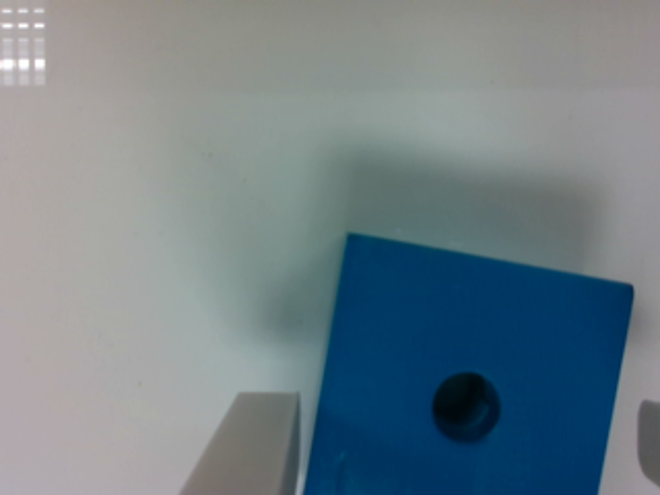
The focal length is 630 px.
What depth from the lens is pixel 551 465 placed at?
14.9cm

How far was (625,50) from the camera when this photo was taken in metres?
0.18

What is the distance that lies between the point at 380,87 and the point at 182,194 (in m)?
0.06

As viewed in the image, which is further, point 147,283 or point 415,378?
point 147,283

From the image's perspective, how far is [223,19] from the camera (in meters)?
0.17

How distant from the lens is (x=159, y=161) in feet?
0.57

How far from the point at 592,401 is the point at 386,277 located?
56 mm

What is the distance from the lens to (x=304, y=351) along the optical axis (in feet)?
0.58

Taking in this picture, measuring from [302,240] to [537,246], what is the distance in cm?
6.6

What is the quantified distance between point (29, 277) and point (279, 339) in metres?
0.07

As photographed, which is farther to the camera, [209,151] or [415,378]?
[209,151]

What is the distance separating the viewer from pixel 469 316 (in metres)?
0.15

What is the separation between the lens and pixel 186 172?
175 millimetres

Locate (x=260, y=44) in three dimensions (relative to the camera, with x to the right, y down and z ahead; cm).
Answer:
(-1.9, -5.6, 17.5)

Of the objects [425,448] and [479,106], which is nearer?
[425,448]

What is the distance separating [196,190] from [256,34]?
0.151 ft

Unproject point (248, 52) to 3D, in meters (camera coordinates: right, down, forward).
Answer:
(-0.023, -0.053, 0.175)

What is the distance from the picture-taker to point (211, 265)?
6.93 inches

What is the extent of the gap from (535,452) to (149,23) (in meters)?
0.15

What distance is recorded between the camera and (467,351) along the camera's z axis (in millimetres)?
147

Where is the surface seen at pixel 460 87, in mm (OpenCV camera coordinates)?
(36, -44, 176)
